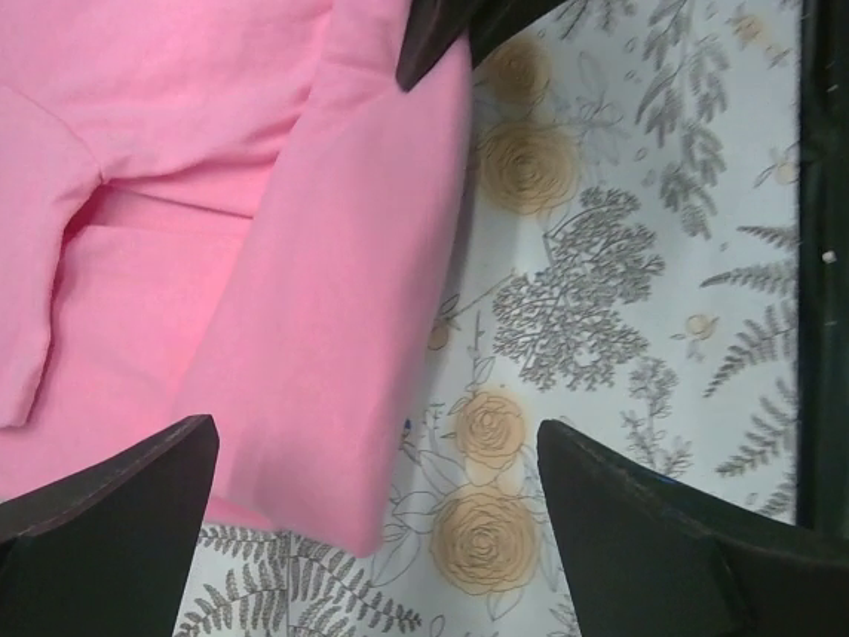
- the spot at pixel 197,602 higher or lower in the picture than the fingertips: Lower
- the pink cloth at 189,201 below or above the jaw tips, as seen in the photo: Above
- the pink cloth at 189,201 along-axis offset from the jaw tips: 4.4 in
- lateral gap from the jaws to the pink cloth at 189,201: Left by 2.9 in
